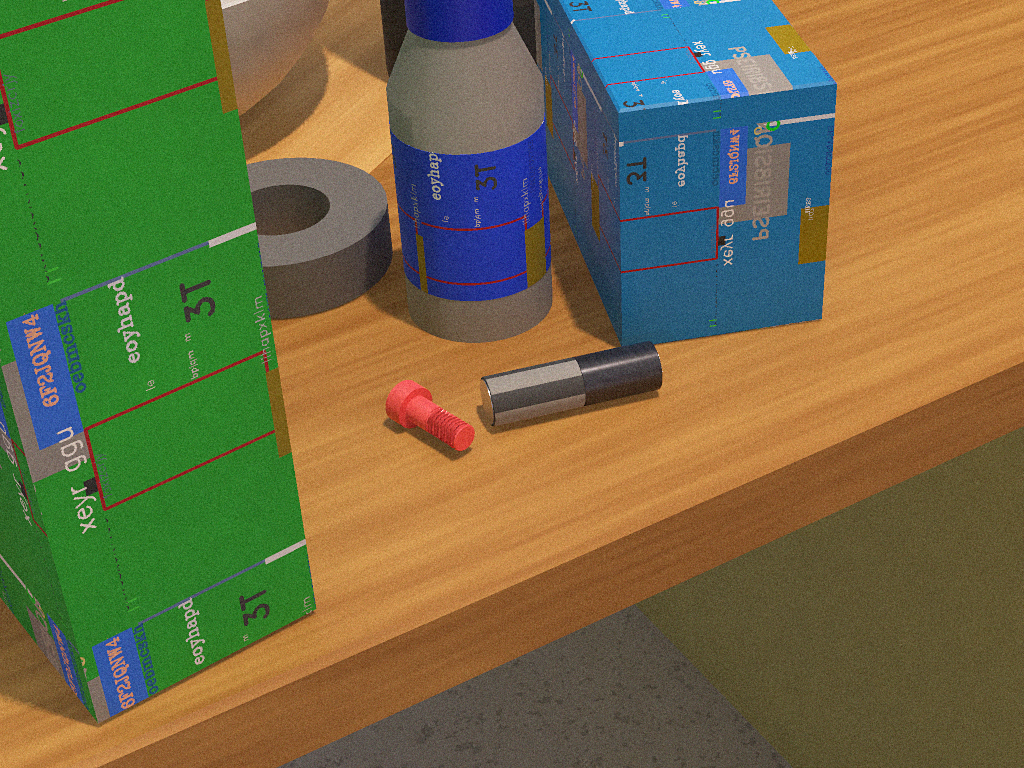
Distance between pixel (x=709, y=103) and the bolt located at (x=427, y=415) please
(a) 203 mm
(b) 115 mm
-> (b)
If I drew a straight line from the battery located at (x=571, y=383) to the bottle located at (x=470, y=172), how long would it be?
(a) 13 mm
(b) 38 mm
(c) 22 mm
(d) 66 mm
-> (d)
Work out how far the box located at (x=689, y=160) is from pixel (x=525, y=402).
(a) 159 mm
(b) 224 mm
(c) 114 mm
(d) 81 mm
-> (d)
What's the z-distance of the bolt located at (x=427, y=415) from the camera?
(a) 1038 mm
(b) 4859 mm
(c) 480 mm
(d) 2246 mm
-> (c)
